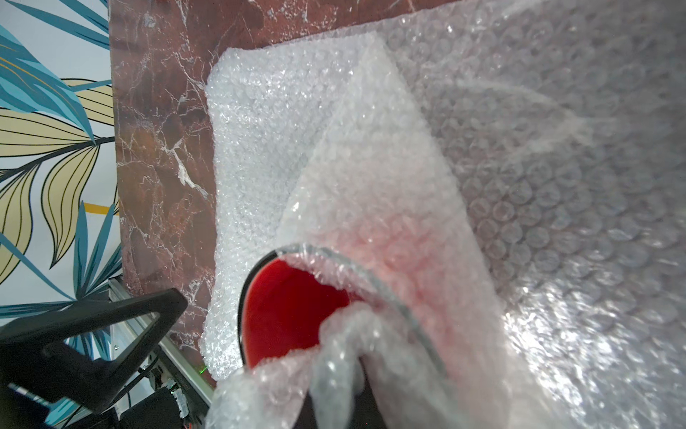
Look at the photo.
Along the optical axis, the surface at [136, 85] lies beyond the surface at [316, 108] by 6.4 inches.
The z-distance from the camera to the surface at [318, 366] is 3.0 inches.
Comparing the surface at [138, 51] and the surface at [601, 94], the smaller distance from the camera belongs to the surface at [601, 94].
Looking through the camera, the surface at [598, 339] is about 4.3 inches away.
